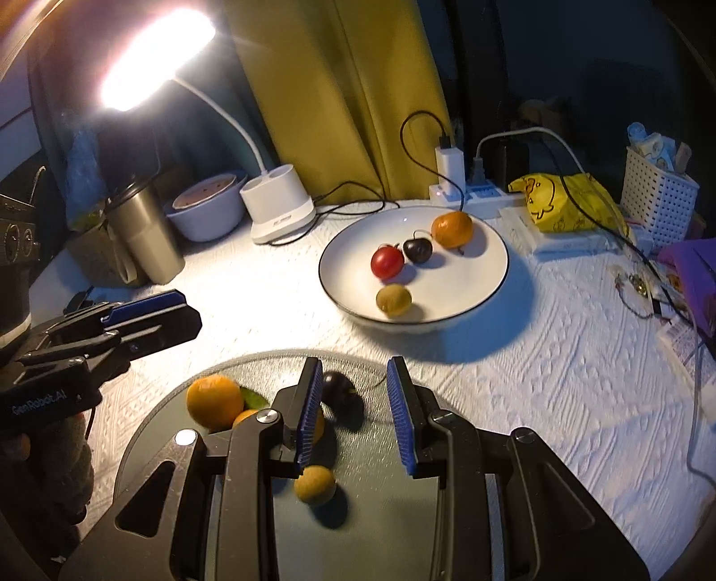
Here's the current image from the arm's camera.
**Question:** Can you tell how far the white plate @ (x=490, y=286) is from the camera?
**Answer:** 0.206 metres.

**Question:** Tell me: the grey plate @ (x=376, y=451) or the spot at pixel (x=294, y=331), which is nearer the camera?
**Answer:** The grey plate @ (x=376, y=451).

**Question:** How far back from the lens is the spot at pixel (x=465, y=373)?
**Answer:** 0.179 metres.

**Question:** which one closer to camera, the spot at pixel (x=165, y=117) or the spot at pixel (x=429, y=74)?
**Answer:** The spot at pixel (x=429, y=74).

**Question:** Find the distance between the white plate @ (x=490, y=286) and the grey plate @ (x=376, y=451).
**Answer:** 0.153 metres.

